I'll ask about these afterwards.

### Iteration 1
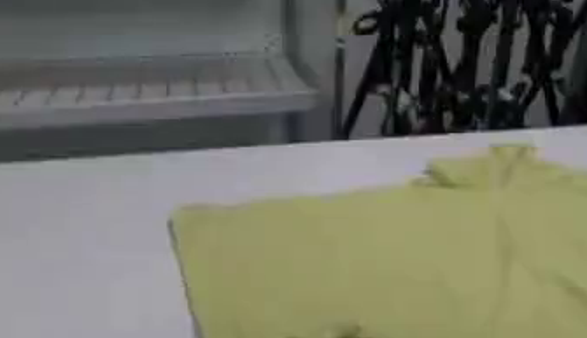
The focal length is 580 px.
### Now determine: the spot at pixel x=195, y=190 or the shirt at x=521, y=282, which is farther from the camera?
The spot at pixel x=195, y=190

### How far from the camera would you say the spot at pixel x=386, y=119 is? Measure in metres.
Approx. 1.385m

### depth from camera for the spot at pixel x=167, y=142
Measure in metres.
Approx. 1.522m


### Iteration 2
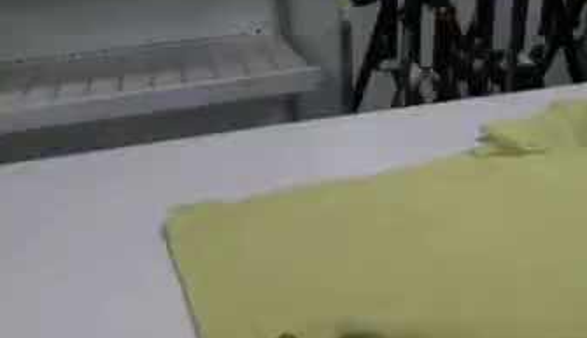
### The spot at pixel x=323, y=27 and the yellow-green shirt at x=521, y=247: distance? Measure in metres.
Approx. 0.740m

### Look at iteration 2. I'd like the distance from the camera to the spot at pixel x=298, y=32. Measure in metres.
Approx. 1.196m

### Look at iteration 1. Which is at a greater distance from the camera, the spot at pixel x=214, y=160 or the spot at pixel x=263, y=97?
The spot at pixel x=263, y=97


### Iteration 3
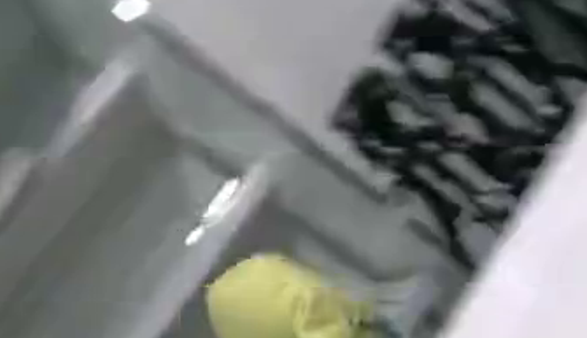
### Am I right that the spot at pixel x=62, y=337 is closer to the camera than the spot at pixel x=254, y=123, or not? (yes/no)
No

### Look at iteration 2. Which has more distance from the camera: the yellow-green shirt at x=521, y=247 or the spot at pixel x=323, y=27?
The spot at pixel x=323, y=27

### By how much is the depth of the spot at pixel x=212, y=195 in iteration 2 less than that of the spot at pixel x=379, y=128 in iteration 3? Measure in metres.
0.818m

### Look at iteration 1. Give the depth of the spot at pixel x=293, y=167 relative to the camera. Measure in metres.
Approx. 0.689m

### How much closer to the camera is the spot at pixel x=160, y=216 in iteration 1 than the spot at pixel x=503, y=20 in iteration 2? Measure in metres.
0.743m

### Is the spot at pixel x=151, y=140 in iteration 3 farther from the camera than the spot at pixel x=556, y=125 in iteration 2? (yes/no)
Yes

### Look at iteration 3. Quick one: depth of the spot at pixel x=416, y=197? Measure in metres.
Approx. 1.379m

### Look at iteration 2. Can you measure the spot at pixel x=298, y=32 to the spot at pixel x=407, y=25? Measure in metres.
Approx. 0.224m

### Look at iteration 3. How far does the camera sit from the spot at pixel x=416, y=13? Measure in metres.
Approx. 1.391m

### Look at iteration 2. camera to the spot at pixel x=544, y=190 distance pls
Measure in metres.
Approx. 0.433m

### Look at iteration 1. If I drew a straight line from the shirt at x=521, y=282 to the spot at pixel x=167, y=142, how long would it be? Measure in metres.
Approx. 1.192m

